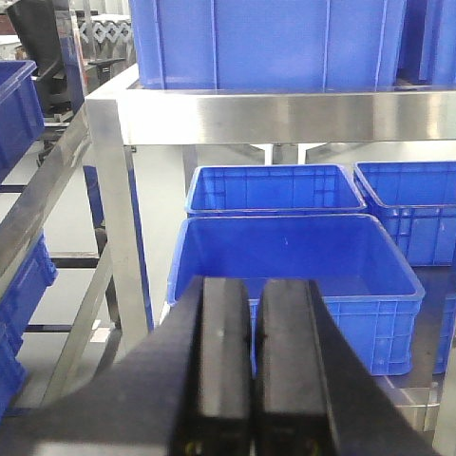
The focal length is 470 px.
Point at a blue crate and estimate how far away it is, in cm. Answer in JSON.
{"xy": [246, 45], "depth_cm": 57.5}
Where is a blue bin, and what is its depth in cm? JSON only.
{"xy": [305, 189], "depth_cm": 134.3}
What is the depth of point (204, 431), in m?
0.076
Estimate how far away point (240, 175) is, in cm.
132.8
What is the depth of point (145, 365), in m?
0.078
